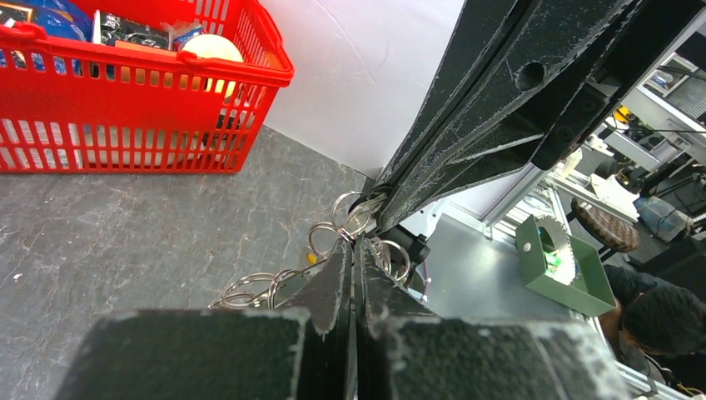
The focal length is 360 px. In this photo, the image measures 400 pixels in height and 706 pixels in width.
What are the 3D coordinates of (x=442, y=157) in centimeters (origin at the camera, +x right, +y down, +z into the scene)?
(3.3, -1.7, 14.0)

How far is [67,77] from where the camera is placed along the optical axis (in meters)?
0.414

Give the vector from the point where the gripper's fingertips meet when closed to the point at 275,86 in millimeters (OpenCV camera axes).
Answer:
(-122, -189, 386)

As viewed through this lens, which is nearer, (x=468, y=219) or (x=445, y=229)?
(x=445, y=229)

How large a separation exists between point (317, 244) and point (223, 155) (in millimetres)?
225

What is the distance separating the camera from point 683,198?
11.792ft

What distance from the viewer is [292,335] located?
0.109ft

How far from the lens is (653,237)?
3.324m

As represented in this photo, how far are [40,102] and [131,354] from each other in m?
0.554

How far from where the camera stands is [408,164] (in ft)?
0.483

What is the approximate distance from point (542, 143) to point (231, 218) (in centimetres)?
53.6

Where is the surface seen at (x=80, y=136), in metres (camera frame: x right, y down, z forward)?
(-0.378, -0.088, 0.483)

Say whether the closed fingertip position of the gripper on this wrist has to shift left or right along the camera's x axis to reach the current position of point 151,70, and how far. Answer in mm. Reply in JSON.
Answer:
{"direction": "left", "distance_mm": 261}

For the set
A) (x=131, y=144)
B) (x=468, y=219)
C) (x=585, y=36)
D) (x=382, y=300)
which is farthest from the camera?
(x=468, y=219)

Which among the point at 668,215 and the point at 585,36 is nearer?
the point at 585,36

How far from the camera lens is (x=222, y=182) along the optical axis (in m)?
0.649

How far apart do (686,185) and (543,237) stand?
3972mm

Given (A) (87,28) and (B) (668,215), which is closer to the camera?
(A) (87,28)

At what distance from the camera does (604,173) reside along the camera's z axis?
1306 mm

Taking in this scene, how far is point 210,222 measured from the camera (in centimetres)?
58.2

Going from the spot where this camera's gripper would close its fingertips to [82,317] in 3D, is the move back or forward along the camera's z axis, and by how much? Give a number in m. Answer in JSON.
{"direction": "forward", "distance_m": 0.272}

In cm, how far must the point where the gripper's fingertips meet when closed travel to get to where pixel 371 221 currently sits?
1.3

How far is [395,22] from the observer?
0.675m

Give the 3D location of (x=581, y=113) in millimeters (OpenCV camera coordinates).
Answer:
(88, -35, 142)

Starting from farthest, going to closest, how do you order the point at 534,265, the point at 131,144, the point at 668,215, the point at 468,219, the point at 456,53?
the point at 668,215
the point at 468,219
the point at 534,265
the point at 131,144
the point at 456,53

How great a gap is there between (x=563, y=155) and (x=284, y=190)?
589mm

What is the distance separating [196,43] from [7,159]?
1.010 feet
